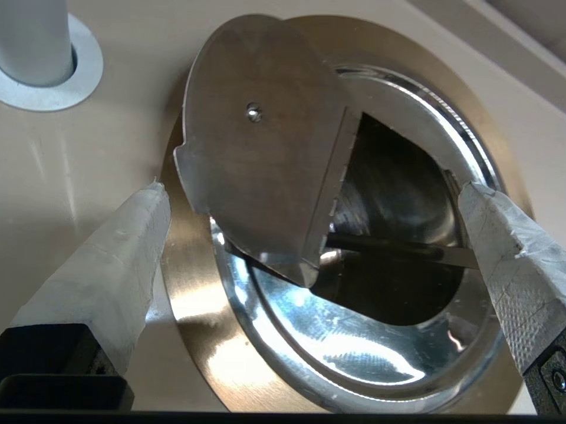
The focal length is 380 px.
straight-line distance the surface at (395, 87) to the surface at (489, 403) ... 9 inches
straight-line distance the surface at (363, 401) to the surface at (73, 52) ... 10 inches
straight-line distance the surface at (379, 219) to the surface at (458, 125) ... 5 inches
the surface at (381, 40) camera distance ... 12 inches
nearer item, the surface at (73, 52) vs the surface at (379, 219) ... the surface at (73, 52)
